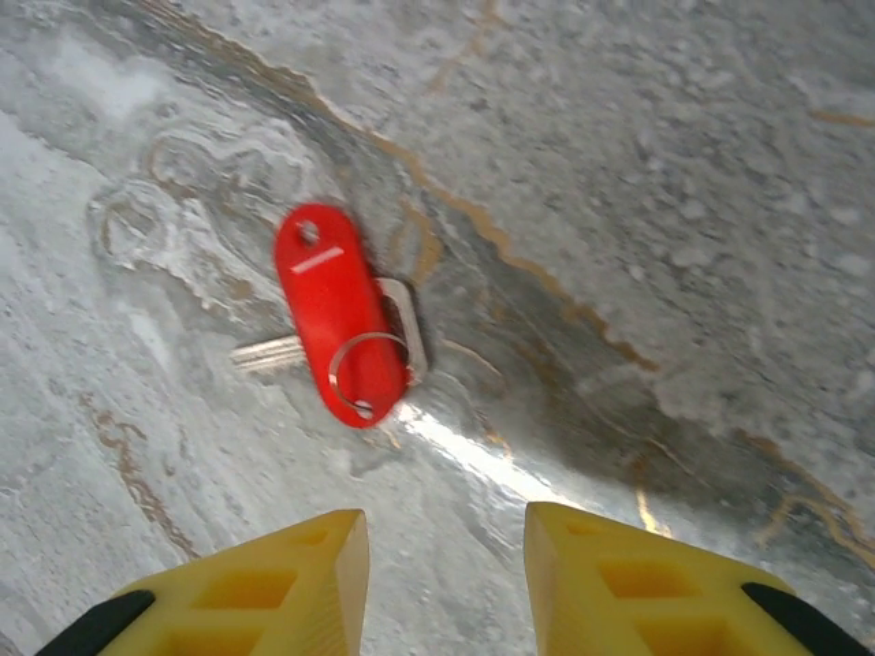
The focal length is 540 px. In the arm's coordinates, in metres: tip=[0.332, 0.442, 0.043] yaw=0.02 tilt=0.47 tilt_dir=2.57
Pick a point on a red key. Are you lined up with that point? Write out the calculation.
Red key: pixel (330, 286)
Where the gripper would land: (486, 475)
Offset right in the image ≈ -0.032 m
Offset up in the image ≈ 0.041 m
Image right, in the arm's axes = (cos(yaw), sin(yaw)) = (cos(0.02), sin(0.02)) = (1.000, 0.020)
Image up, in the arm's axes = (-sin(yaw), cos(yaw)) = (-0.020, 1.000)
Move = offset right * image right + offset up * image up = -0.032 * (1.000, 0.020) + 0.041 * (-0.020, 1.000) = (-0.033, 0.040) m
Goal = tip + move = (0.332, 0.442) + (-0.033, 0.040) = (0.299, 0.482) m
Distance to move = sqrt((-0.033)^2 + 0.040^2) = 0.052 m
Lined up (within 0.02 m)? 0.052 >= 0.02, so no
